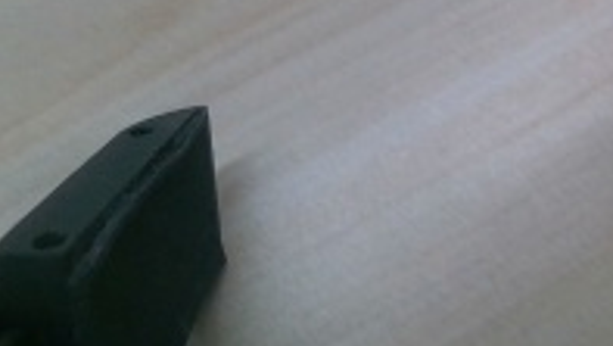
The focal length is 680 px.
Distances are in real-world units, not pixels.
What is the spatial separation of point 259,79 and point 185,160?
36 mm

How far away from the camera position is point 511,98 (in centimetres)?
11.2

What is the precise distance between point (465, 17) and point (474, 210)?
0.116ft

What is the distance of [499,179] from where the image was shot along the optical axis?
108mm

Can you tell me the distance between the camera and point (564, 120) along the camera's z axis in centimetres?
11.0

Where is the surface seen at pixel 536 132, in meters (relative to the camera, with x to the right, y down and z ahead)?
(0.039, -0.007, 0.109)

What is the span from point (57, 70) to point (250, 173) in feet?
0.126

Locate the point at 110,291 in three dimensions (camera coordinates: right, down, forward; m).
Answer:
(-0.019, 0.011, 0.070)

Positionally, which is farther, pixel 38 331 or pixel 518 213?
pixel 518 213

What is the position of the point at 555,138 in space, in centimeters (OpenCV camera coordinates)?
(4.2, -0.6, 10.9)

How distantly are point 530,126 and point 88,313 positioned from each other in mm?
74

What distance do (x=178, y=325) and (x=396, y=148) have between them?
0.045 m

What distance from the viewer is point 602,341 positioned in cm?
9.9

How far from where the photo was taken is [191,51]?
119 mm

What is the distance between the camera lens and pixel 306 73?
0.382ft

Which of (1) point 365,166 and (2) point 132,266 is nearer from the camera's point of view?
(2) point 132,266

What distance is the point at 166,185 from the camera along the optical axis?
0.081 metres

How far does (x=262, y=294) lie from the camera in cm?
10.6

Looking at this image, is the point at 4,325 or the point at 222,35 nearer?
the point at 4,325

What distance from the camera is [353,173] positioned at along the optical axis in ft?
0.362
